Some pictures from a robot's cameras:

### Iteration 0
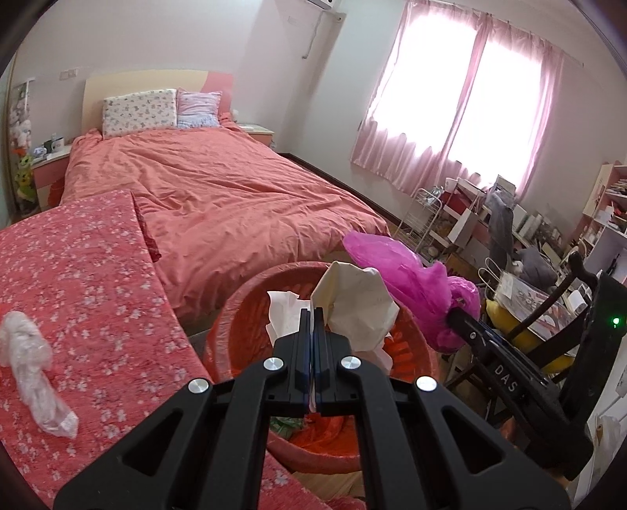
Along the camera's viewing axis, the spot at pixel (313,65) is 241.4 centimetres out.
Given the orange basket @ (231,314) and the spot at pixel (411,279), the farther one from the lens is the orange basket @ (231,314).
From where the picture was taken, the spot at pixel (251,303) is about 29.3 centimetres away.
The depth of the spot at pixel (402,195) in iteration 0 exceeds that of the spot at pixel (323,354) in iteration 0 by 223.0 centimetres.

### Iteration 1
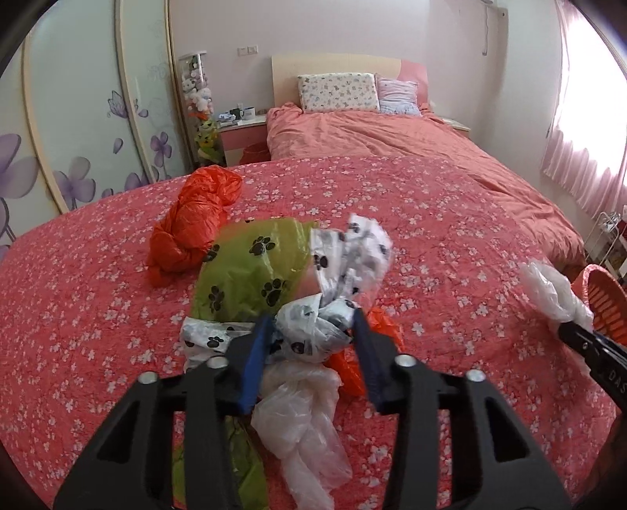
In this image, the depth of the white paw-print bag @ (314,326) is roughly 10.1 centimetres.
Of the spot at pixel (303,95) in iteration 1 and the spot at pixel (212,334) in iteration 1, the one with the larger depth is the spot at pixel (303,95) in iteration 1.
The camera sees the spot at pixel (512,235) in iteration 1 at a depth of 22.7 centimetres.

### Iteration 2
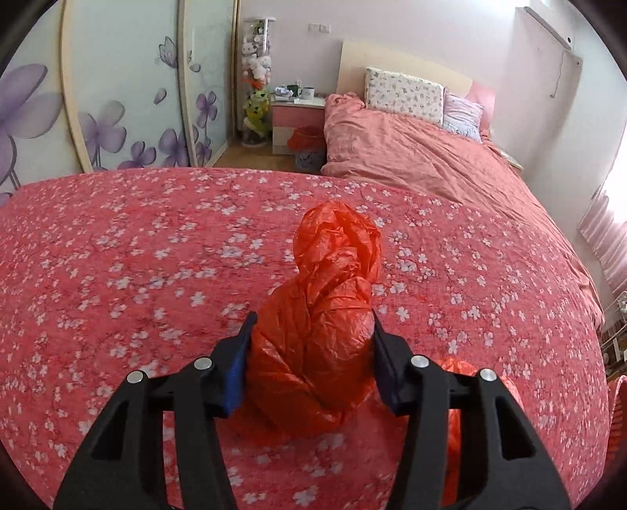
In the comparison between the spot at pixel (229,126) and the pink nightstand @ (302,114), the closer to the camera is the pink nightstand @ (302,114).
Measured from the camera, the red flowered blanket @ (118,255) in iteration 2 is 15.4 centimetres away.
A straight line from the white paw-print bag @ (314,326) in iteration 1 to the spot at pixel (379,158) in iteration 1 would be 34.6 centimetres long.
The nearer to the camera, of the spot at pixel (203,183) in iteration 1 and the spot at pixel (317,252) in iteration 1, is the spot at pixel (317,252) in iteration 1.
